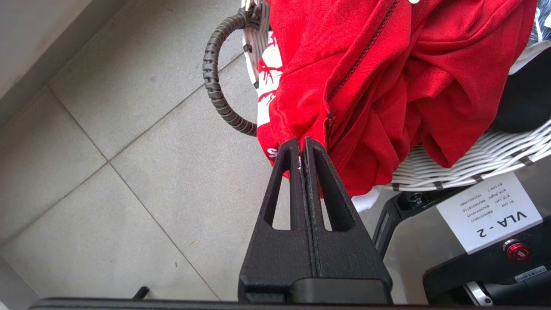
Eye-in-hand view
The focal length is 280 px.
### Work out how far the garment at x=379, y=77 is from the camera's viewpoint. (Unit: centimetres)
17.8 cm

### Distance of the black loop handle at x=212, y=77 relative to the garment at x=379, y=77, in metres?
0.132 m

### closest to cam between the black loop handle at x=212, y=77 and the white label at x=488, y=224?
The black loop handle

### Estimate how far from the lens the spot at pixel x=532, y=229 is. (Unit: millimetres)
370 mm

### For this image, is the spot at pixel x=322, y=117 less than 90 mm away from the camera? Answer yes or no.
No

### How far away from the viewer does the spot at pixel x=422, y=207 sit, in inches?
15.1 in

